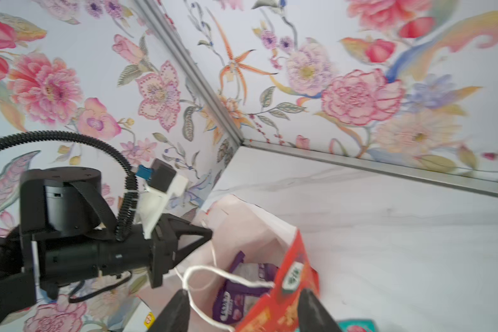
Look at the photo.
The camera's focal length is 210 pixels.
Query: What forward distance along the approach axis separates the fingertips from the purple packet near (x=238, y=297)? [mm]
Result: 204mm
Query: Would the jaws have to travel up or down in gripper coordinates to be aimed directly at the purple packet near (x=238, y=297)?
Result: Down
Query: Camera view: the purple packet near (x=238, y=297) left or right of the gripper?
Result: Left
